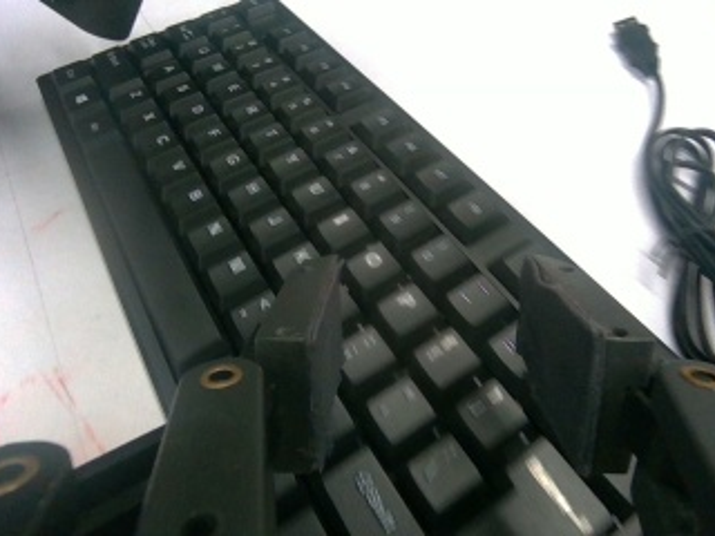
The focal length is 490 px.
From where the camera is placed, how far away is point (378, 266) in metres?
0.15

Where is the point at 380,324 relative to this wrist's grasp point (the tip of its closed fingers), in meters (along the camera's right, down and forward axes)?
(-0.009, 0.011, 0.034)

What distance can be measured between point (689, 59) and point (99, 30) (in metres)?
0.28

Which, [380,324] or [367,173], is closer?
[380,324]

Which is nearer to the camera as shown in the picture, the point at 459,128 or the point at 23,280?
the point at 23,280

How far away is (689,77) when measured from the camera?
0.24 metres

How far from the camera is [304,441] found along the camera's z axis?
0.08 meters

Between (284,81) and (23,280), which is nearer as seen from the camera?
(23,280)

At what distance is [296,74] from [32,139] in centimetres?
12.8

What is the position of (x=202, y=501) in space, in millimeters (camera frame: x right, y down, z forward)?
(-16, 24, 51)

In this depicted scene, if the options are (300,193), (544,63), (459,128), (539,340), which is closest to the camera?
(539,340)

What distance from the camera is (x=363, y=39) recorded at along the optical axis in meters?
0.27

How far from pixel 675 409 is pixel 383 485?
0.249 ft

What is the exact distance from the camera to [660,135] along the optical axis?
7.95 inches

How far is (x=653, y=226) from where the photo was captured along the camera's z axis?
0.601 ft

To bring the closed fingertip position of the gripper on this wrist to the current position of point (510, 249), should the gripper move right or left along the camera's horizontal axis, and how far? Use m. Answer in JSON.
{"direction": "right", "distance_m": 0.034}

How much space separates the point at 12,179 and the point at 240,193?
0.387 feet

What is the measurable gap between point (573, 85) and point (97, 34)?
0.680ft

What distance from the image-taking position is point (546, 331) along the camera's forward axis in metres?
0.09

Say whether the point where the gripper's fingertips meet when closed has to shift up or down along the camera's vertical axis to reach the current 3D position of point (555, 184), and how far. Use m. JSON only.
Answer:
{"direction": "up", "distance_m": 0.042}

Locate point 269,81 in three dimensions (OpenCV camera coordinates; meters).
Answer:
(-0.038, -0.082, 0.215)

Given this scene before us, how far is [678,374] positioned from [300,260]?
0.374 feet

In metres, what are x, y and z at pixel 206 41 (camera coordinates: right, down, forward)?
(-0.073, -0.110, 0.240)

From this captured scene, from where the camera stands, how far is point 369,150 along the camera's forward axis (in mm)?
191

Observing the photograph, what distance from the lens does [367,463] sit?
0.12 metres

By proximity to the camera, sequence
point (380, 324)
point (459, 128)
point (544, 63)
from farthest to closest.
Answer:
point (544, 63), point (459, 128), point (380, 324)

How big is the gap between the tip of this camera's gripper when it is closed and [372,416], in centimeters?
3.8
